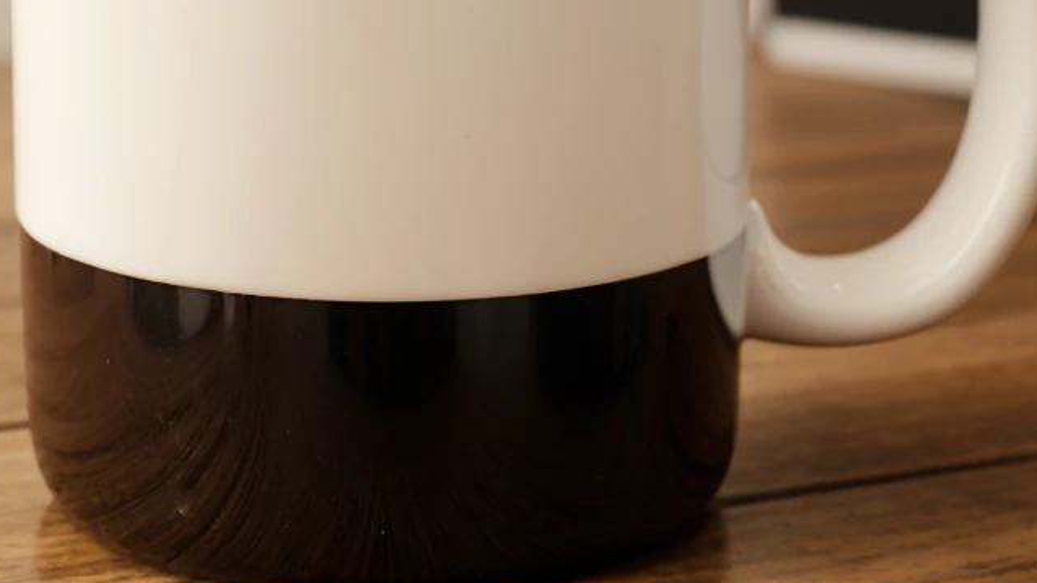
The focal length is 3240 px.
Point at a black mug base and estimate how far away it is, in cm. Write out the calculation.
Location: (376, 425)
Edge pixels: (33, 419), (731, 437)
Size in pixels = sqrt((731 - 33)^2 + (437 - 419)^2) = 698 px
Actual size: about 7.7 cm
Distance from the camera = focal length * actual size / size in pixels = 3240 * 7.7 / 698 = 35.7 cm
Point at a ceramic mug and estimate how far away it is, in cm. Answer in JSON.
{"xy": [435, 21], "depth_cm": 34.7}
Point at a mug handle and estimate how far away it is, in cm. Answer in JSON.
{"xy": [1005, 4], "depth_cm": 38.1}
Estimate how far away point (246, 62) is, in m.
0.349
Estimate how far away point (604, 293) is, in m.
0.357
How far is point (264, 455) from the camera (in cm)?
35.3
